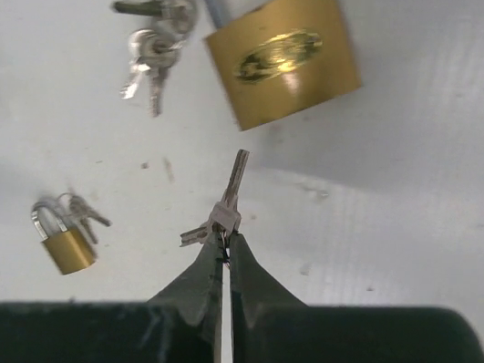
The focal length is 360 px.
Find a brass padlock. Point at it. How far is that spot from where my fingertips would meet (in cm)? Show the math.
Where the fingertips would meet: at (227, 240), depth ≈ 14.9 cm
Brass padlock: at (72, 254), depth ≈ 25.8 cm
Ahead = object depth - fingertip depth = 25.8 - 14.9 = 10.9 cm
Right of the fingertips ≈ -11.4 cm
Down from the fingertips ≈ 2.4 cm
Distance = √(ahead² + right² + down²) = √(10.9² + (-11.4)² + 2.4²) = 16.0 cm
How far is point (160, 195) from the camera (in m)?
0.22
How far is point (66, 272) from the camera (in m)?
0.27
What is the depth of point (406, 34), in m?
0.14
